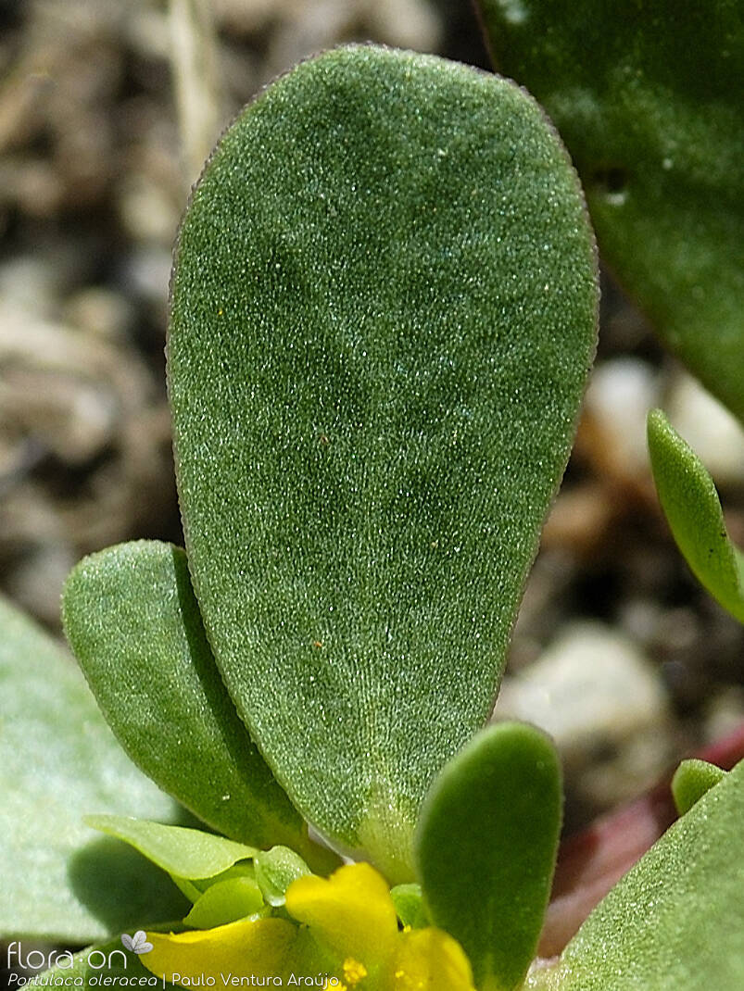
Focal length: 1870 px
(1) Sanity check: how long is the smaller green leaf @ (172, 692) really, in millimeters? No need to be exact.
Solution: At its longest, the smaller green leaf @ (172, 692) measures roughly 10 mm.
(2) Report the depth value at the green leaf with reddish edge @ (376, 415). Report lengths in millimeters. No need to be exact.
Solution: From where the picture was taken, the green leaf with reddish edge @ (376, 415) is about 48 mm away.
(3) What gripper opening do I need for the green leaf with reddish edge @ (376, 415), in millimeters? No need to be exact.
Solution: Side to side, the width of the green leaf with reddish edge @ (376, 415) is about 10 mm.
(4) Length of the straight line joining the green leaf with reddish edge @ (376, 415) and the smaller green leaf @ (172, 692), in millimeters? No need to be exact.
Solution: A string stretched from the green leaf with reddish edge @ (376, 415) to the smaller green leaf @ (172, 692) would measure 9 mm.
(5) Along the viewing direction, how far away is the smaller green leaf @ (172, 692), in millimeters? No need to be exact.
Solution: The smaller green leaf @ (172, 692) has a depth from the camera of 49 mm.
